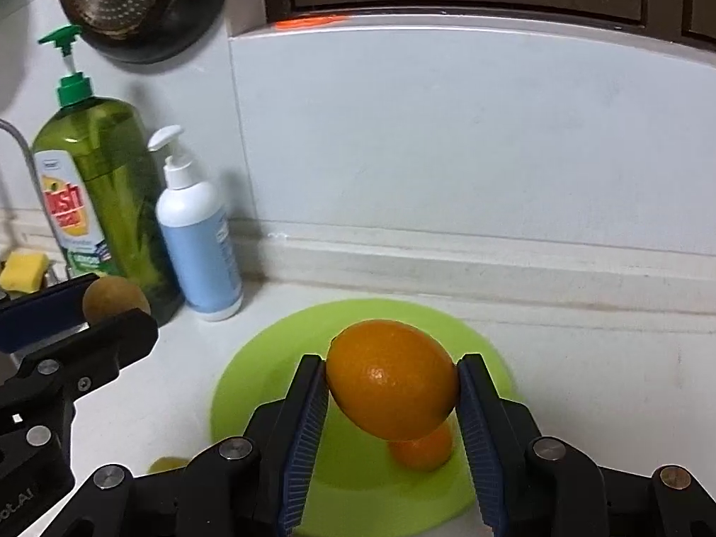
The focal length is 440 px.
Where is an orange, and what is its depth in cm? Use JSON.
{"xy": [392, 378], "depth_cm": 10.5}
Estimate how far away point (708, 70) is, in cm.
26.8
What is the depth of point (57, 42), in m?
0.26
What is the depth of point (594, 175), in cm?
34.3
